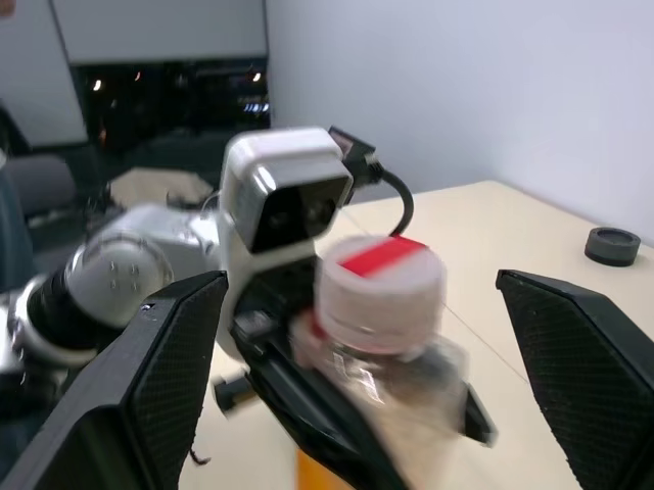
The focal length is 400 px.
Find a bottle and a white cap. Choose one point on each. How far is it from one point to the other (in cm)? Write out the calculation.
Bottle: at (369, 336), depth ≈ 10.6 cm
White cap: at (384, 310), depth ≈ 10.3 cm
Offset in the image plane ≈ 0.8 cm
Depth offset = 10.6 − 10.3 = 0.3 cm
Distance = √(offset in the image plane² + depth offset²) = √(0.8² + 0.3²) = 0.9 cm
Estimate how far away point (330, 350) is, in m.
0.120
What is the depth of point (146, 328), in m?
0.070
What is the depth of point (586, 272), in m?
0.535
